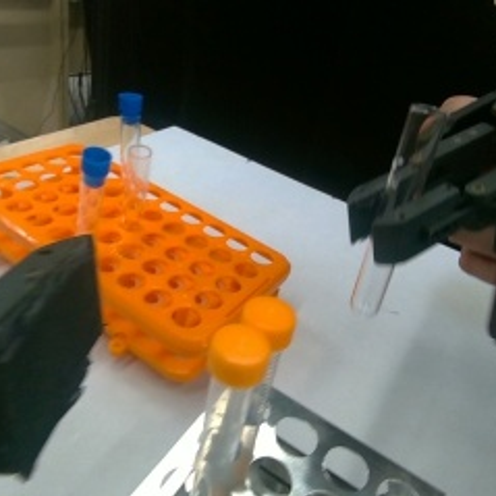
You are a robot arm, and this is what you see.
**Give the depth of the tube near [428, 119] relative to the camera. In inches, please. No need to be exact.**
~7 inches

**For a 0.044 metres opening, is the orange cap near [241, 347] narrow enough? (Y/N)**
Y

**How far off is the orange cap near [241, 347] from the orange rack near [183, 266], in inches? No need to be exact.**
~6 inches

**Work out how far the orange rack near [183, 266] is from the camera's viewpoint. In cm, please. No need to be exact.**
~31 centimetres

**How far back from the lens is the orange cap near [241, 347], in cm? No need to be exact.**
~15 centimetres

